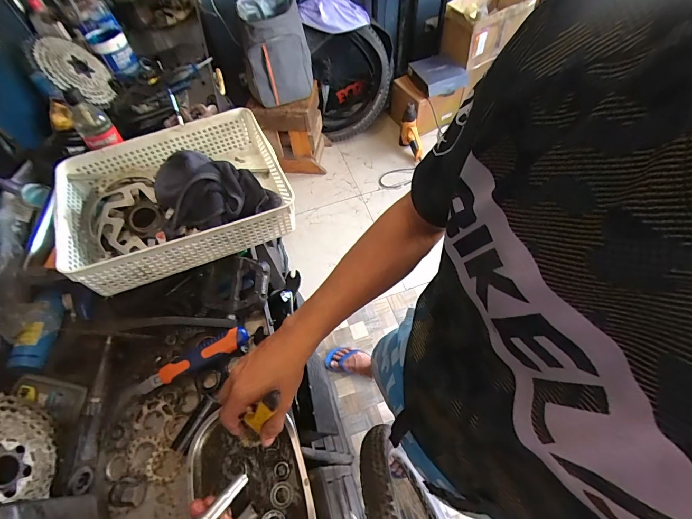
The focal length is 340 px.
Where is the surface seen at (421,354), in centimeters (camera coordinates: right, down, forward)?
(8.9, 11.3, 40.4)

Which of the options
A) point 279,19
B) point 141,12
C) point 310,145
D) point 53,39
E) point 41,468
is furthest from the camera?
point 310,145

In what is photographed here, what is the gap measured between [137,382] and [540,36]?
652mm

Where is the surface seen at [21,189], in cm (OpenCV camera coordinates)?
(-63.1, -13.6, 66.2)

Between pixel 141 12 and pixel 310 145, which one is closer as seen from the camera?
pixel 141 12

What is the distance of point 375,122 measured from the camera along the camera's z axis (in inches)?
75.92

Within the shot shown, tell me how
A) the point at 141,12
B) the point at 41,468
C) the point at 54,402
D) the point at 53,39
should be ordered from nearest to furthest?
the point at 41,468 → the point at 54,402 → the point at 53,39 → the point at 141,12

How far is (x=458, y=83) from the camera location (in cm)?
186.0

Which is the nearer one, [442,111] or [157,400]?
[157,400]

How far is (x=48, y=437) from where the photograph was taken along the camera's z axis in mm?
468

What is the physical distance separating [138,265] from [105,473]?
30.0 centimetres

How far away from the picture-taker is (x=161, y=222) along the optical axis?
54.3 centimetres

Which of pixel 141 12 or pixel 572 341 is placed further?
pixel 141 12

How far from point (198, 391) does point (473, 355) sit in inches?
16.99

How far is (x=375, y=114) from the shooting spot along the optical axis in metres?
1.903

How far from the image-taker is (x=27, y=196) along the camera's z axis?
0.673 meters

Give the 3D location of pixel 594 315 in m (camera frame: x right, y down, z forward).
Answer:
(0.130, 0.029, 0.178)

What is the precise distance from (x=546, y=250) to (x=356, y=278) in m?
0.257

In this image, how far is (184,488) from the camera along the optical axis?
471 mm

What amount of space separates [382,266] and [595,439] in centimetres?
28.1

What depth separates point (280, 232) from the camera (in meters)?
0.554

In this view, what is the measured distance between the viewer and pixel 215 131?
61.5cm

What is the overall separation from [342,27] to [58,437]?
181.2cm
